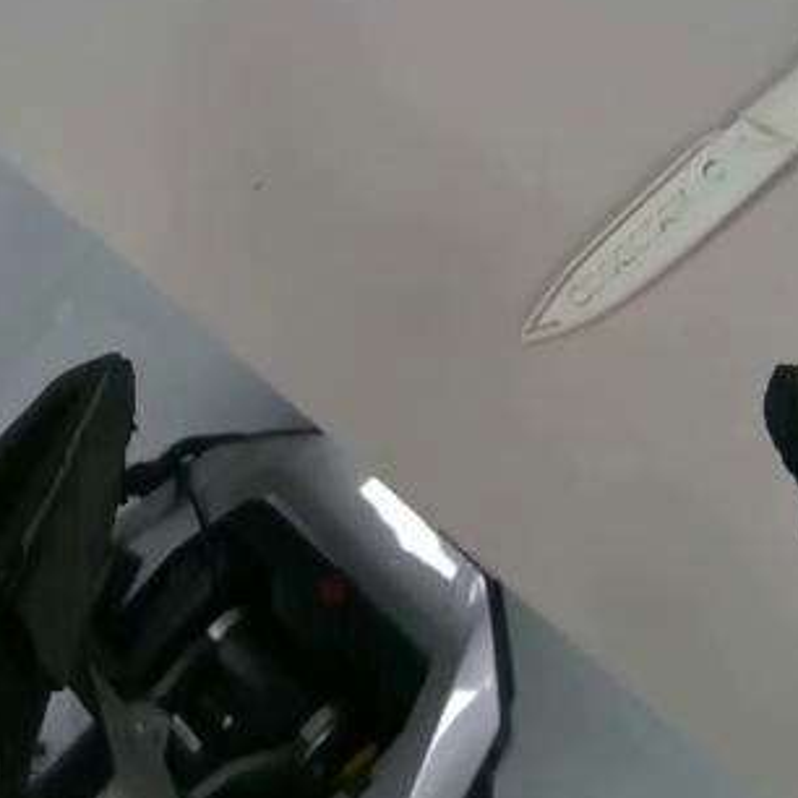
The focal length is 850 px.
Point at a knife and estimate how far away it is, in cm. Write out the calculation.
Pixel: (749, 155)
Edge pixels: (744, 110), (791, 163)
Apparent span = √((791 − 744)² + (163 − 110)²) = 71 px
Real span ≈ 2.7 cm
Distance from the camera = focal length × real span / apparent span = 850 × 2.7 / 71 = 32.3 cm
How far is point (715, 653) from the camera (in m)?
0.283
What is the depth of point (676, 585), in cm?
29.1
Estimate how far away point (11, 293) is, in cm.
142.2
